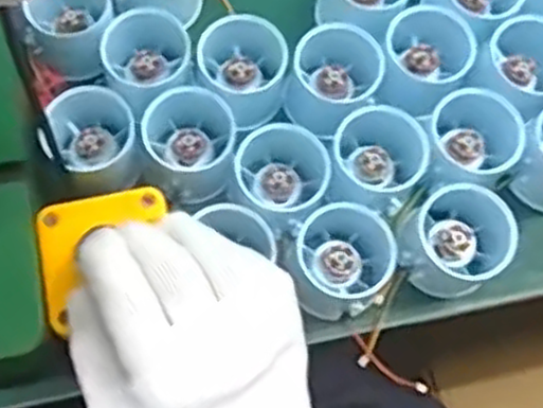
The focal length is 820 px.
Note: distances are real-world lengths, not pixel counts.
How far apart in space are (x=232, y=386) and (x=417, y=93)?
0.725 feet

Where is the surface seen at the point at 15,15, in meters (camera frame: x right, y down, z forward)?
(-0.151, -0.111, 0.468)

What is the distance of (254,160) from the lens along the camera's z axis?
19.10 inches

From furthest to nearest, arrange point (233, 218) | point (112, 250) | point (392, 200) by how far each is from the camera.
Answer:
point (392, 200)
point (233, 218)
point (112, 250)

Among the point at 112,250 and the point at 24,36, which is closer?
the point at 112,250

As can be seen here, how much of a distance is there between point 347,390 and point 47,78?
0.260m

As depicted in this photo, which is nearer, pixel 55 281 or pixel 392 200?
pixel 55 281

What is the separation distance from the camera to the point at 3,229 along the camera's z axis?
0.408m

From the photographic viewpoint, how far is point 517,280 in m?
0.491

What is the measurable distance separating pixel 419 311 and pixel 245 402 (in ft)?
0.499

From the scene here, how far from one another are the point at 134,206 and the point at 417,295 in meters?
0.176

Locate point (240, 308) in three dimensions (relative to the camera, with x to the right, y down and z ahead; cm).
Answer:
(-1.4, 4.8, 37.9)

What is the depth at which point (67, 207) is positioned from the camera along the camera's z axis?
423 mm

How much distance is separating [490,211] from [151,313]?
8.57 inches

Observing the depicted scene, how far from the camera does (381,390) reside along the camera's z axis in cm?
47.0

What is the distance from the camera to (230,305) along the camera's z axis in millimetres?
378

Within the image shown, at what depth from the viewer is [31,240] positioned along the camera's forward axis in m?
0.409

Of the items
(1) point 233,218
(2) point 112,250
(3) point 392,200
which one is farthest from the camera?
(3) point 392,200

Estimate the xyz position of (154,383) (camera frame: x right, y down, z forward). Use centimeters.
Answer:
(-5.1, 7.7, 35.7)

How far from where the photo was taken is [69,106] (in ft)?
1.581

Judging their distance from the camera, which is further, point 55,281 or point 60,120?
point 60,120

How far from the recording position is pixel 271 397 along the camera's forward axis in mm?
382

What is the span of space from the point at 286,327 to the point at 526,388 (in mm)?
476
